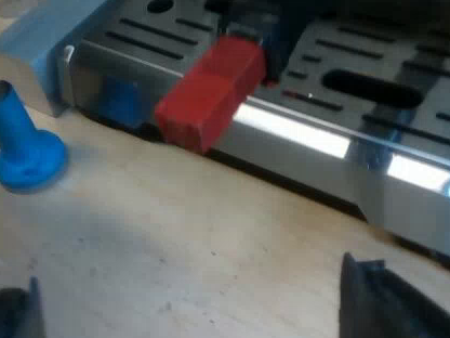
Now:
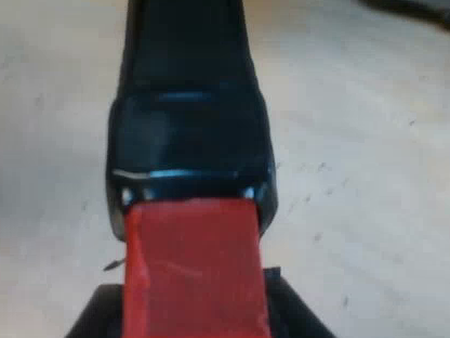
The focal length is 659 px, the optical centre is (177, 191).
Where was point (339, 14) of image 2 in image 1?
[349, 240]
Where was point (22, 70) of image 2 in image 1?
[93, 246]
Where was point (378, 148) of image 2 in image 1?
out of view
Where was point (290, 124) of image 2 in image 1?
[281, 322]
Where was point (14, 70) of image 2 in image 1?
[88, 246]
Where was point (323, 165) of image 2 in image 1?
out of view
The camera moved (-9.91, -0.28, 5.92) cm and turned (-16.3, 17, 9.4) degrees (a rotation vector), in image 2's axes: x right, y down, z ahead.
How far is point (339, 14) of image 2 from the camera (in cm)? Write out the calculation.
Same point in image 1: (349, 240)
Lens distortion: small
Without the rotation = (349, 240) rotated by (16.3, -17, -9.4) degrees = (141, 39)
Disparity in x = 141 - 339 = -198 px
Pixels from centre = 141 - 177 = -36 px
Depth = (focal length × move right - pixels from centre × move ahead) / disparity = (659 × (-9.91) - (-36) × 5.92) / (-198) = (-6530.69 - (-213.12)) / (-198) = -6317.57 / (-198) = 31.9 cm
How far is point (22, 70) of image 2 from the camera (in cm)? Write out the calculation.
Same point in image 1: (93, 246)
Lens distortion: small
Without the rotation = (93, 246) rotated by (16.3, -17, -9.4) degrees = (-128, 84)
Disparity in x = -128 - 22 = -150 px
Pixels from centre = -128 - 177 = -305 px
Depth = (focal length × move right - pixels from centre × move ahead) / disparity = (659 × (-9.91) - (-305) × 5.92) / (-150) = (-6530.69 - (-1805.6)) / (-150) = -4725.09 / (-150) = 31.5 cm
